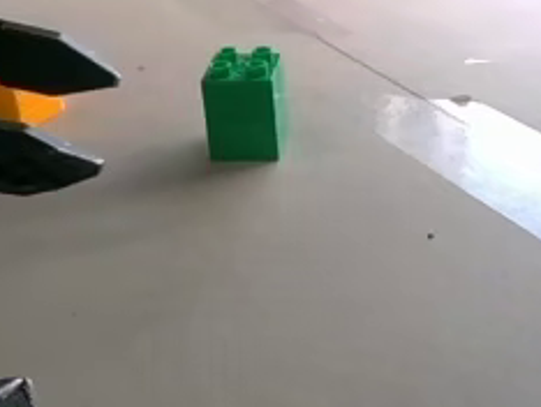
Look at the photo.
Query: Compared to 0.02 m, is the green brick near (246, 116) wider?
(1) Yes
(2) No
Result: (1)
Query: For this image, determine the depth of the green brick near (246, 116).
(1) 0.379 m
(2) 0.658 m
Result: (1)
